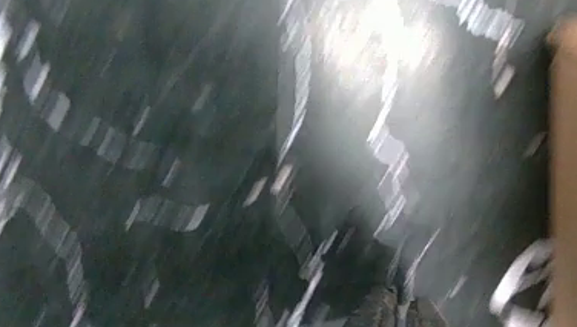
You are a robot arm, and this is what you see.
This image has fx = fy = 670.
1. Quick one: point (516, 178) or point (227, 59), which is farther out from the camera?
Probably point (516, 178).
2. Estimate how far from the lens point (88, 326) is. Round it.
Close to 0.14 m.
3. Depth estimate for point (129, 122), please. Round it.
The camera is 0.12 m from point (129, 122).
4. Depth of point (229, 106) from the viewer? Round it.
Roughly 0.12 m from the viewpoint.
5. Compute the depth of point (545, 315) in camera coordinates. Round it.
I'd say 0.16 m.
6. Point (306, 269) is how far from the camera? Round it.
It's roughly 0.14 m from the lens.
